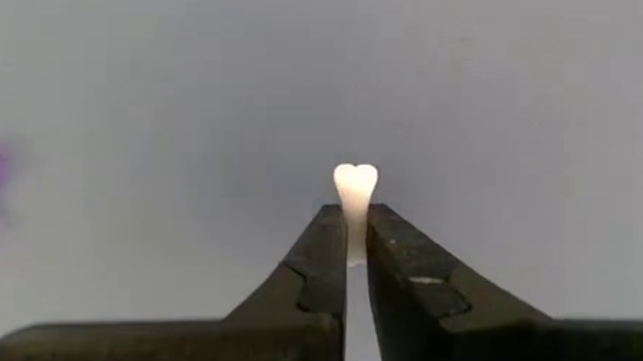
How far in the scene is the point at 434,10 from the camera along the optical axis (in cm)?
10.7

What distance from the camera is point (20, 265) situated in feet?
0.392

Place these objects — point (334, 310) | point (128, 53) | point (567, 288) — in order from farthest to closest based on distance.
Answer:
point (567, 288) > point (128, 53) > point (334, 310)

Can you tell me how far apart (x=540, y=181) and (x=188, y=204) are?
9.0 cm

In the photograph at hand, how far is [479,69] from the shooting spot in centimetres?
11.1

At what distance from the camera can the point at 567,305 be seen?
0.131 metres

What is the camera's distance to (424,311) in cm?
6.6

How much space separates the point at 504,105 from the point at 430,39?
2.5cm

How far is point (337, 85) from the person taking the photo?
0.110m

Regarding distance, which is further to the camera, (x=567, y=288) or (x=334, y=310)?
(x=567, y=288)

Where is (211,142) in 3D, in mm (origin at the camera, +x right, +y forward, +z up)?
(-27, 113, 9)

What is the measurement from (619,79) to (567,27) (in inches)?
0.74

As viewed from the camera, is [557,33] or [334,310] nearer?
[334,310]

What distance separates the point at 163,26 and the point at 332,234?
0.061 meters

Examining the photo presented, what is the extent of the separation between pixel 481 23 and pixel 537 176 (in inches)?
1.63

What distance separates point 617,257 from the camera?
127 millimetres

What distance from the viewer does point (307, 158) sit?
115mm

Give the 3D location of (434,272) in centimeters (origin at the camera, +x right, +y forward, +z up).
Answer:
(1.8, 7.4, -1.4)

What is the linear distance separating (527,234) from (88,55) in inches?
4.65

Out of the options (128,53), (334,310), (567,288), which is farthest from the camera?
(567,288)

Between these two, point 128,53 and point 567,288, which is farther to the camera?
point 567,288

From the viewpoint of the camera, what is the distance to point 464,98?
113 mm

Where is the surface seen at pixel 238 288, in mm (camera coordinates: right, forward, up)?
(-22, 124, -28)
